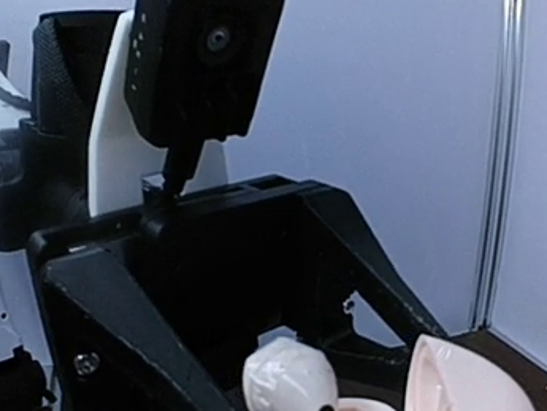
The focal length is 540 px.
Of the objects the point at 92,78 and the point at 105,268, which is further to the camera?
the point at 92,78

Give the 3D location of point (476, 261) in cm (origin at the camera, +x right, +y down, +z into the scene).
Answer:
(36.1, 9.8, 90.8)

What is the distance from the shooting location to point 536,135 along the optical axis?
0.788 meters

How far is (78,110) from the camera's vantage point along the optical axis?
0.210 m

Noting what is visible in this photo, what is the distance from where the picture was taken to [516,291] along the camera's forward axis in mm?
848

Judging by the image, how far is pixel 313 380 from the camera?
0.086 metres

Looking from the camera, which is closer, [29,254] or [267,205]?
[29,254]

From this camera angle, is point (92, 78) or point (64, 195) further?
point (64, 195)

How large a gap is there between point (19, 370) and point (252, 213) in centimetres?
43.5

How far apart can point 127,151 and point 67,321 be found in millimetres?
61

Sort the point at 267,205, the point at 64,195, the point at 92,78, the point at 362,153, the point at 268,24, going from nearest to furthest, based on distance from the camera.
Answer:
the point at 268,24 → the point at 267,205 → the point at 92,78 → the point at 64,195 → the point at 362,153

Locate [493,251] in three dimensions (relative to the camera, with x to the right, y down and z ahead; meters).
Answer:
(0.389, 0.080, 0.894)

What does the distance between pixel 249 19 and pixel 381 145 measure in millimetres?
688

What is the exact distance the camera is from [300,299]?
0.613 feet

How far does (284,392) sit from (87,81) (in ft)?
0.550

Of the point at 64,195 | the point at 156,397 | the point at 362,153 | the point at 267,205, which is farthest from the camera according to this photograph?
the point at 362,153

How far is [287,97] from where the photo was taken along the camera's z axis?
0.745m

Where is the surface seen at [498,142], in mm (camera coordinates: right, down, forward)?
(379, -111, 852)

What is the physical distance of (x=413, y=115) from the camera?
80.6 cm

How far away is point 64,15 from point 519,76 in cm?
79.2

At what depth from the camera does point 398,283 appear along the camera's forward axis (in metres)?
0.151

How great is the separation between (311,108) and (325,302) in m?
0.604

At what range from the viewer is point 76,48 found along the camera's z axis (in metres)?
0.207
